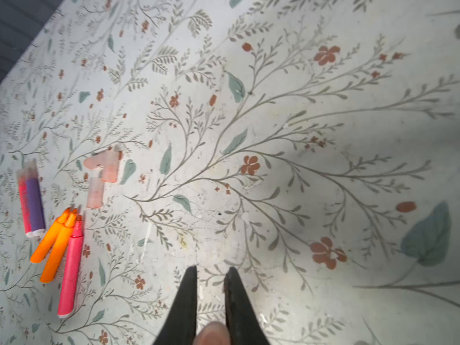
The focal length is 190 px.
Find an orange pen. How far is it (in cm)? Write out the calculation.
Pixel: (60, 245)
Opposite edges: (43, 283), (77, 212)
Size in pixels = √((77 − 43)² + (283 − 212)²) = 79 px
Actual size ≈ 11.4 cm
Distance from the camera = focal length × actual size ÷ size in pixels = 190 × 11.4 ÷ 79 = 27.4 cm
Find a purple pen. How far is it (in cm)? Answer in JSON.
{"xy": [32, 175], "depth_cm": 35.4}
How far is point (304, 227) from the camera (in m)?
0.13
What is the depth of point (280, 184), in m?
0.14
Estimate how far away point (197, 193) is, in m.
0.18
